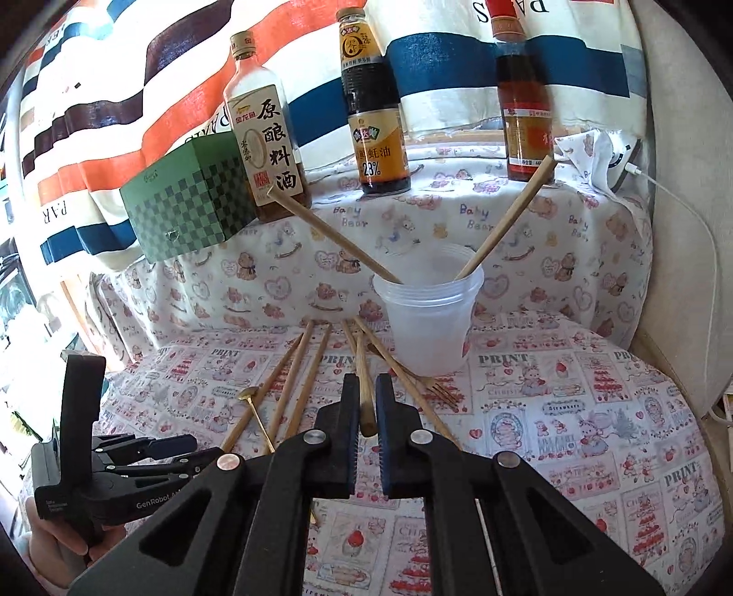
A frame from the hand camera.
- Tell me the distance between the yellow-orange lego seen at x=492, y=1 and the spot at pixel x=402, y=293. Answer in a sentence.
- There isn't a yellow-orange lego in this view.
- Depth estimate for the spot at pixel x=475, y=171, please. Answer in a sentence.
- Seen from the camera, the spot at pixel x=475, y=171 lies at a depth of 12.9 inches.
- Which would the camera see as farther away: the spot at pixel x=316, y=353 or the spot at pixel x=544, y=165? Answer in a sentence.
- Between the spot at pixel x=544, y=165 and the spot at pixel x=316, y=353, the one that lies farther from the camera is the spot at pixel x=316, y=353.
